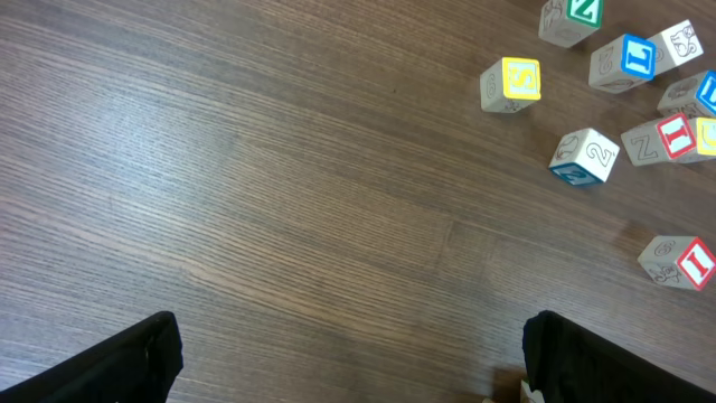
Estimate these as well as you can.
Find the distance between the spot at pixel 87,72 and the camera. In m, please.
0.231 meters
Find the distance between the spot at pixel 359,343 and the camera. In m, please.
0.248 meters
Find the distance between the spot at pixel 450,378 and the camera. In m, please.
0.258 meters
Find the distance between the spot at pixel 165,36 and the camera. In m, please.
0.242 meters
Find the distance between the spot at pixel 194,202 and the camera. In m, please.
0.236 meters
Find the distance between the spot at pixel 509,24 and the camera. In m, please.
0.292 meters
